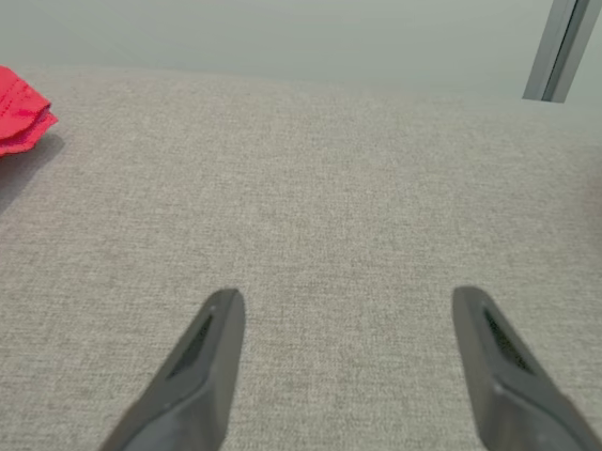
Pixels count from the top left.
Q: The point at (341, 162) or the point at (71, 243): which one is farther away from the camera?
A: the point at (341, 162)
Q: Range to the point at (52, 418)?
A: 16.2 cm
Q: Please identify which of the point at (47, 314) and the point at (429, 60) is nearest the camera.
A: the point at (47, 314)
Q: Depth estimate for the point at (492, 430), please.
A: 8.0 cm
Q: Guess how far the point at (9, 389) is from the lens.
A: 16.9 cm
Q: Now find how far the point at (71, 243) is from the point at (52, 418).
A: 8.0 cm
